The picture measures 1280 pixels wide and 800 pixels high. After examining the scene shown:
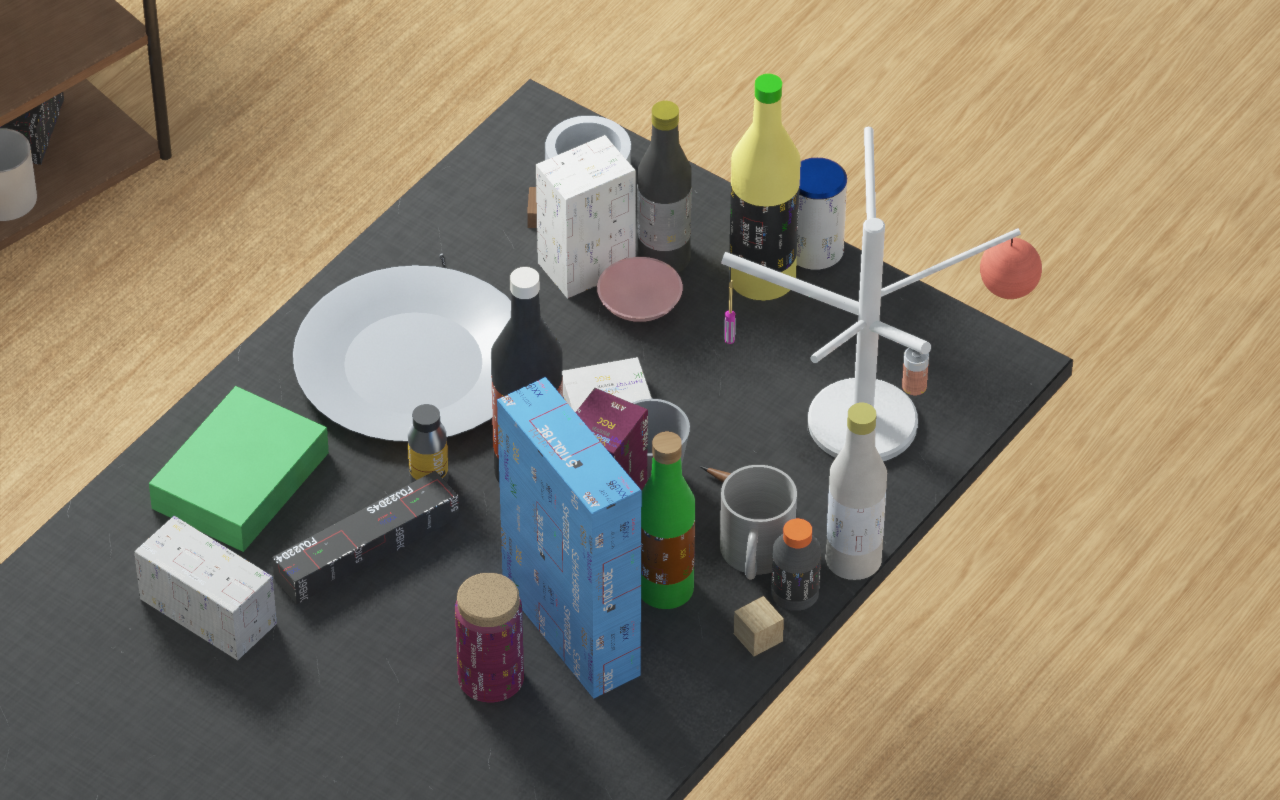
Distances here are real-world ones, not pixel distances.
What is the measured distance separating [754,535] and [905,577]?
1048 mm

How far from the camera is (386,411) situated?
4966 millimetres

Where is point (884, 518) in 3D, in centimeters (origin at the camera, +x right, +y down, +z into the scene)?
(26.3, 12.8, 487.0)

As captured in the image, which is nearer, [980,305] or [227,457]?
[227,457]

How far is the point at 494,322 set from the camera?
5.046 m

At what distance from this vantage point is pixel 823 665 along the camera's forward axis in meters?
5.677

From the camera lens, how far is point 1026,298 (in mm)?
6107

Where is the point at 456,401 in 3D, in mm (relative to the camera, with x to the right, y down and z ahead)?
(-202, 2, 4977)

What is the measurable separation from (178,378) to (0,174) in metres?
0.389

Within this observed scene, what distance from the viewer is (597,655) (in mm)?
4653

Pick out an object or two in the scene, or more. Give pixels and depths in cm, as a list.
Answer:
- screwdriver [730, 321]: 490.4 cm
- bottle [665, 192]: 501.5 cm

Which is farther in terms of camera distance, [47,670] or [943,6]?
[943,6]

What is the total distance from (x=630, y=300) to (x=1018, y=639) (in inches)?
35.22

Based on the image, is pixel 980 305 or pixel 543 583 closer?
pixel 543 583

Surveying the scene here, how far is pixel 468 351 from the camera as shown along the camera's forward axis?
5.028m

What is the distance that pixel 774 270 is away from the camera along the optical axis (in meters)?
5.055

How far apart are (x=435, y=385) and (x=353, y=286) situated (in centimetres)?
16.7

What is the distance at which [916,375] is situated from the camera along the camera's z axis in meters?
4.776
